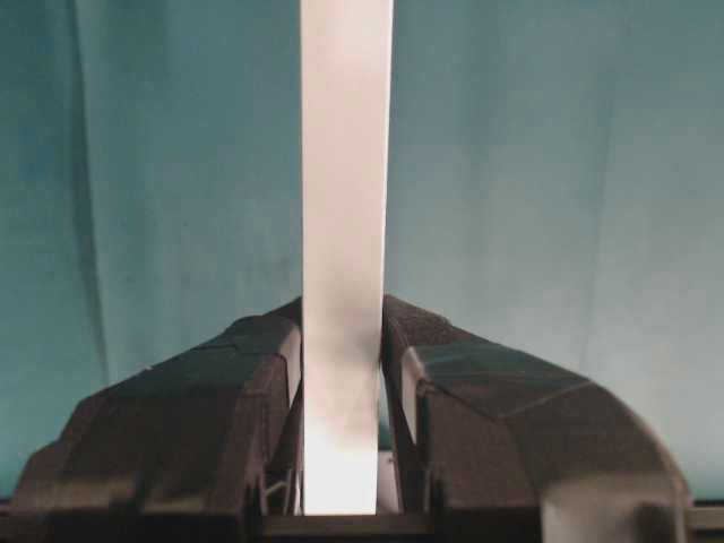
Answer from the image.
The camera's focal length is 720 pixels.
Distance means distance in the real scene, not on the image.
Pixel (451, 113) and pixel (67, 100): distance?

~24.5cm

Depth of pixel (19, 199) from the viewer?

~47.2cm

From where this photo was taken, how far away is pixel (451, 113)?

~46.0cm

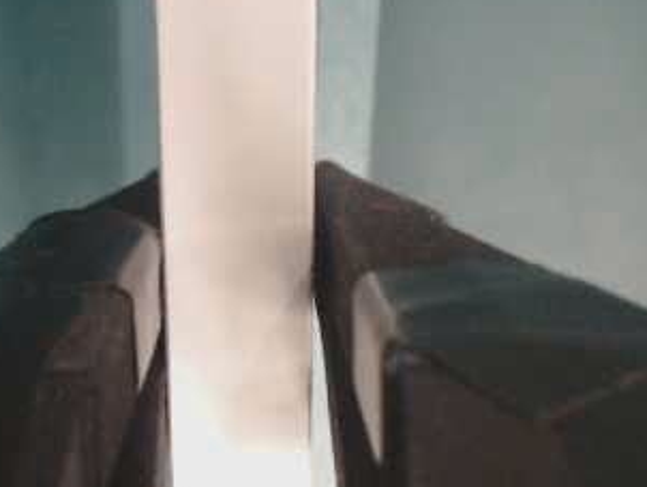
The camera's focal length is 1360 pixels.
Pixel (448, 65) and pixel (637, 7): distance?

~3.8cm

Depth of pixel (645, 258) from the viewer?

~29.3cm

From where this photo was taken, how far away is pixel (528, 1)?

~26.6cm

